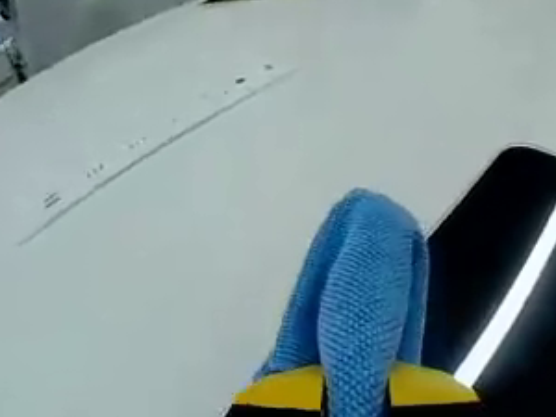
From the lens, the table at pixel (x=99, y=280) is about 19.9cm away.
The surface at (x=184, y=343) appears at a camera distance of 16.0cm.
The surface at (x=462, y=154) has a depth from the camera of 21.1cm.
